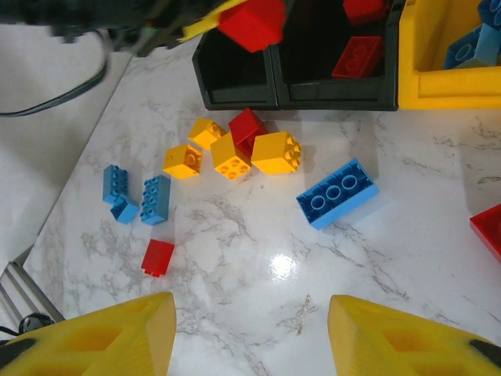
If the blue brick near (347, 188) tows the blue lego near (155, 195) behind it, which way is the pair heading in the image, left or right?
Right.
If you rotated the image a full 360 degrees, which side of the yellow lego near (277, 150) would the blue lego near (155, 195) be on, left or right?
Left.
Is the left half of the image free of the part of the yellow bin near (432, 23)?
Yes.
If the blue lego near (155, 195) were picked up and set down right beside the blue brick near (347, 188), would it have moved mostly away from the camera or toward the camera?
Toward the camera.
